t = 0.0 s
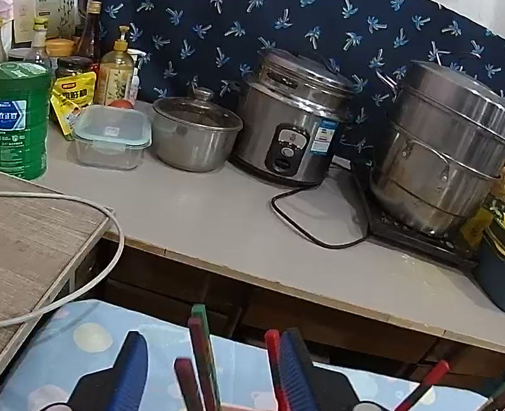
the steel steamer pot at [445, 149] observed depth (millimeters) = 668
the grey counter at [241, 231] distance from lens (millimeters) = 642
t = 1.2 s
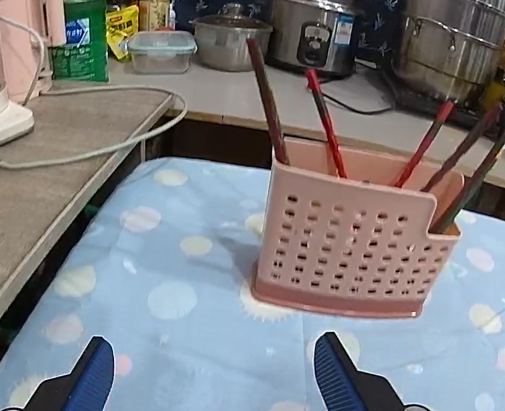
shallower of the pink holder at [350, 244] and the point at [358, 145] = pink holder at [350, 244]
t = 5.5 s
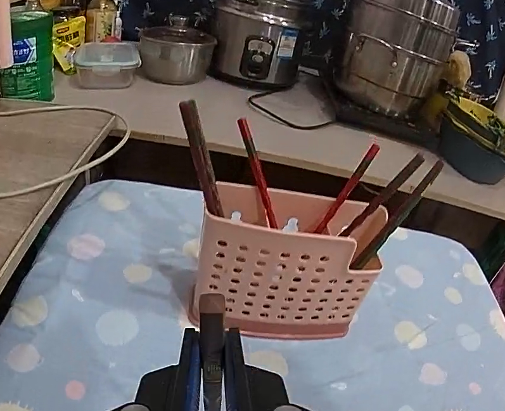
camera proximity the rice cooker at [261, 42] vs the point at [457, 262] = point at [457, 262]
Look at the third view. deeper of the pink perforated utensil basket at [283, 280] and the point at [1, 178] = point at [1, 178]
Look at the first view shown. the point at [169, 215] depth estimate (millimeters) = 619
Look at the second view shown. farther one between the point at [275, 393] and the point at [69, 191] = point at [69, 191]
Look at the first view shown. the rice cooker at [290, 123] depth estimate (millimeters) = 763
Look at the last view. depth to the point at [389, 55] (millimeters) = 777
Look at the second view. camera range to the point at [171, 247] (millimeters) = 418
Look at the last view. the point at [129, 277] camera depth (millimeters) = 434
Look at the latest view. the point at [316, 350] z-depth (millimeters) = 403
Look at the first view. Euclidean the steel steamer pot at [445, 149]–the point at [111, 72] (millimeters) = 735
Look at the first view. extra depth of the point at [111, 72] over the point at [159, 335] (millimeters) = 387
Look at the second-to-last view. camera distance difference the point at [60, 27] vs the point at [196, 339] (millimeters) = 203
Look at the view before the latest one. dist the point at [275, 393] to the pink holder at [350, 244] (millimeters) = 138
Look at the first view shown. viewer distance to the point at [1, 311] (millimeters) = 322
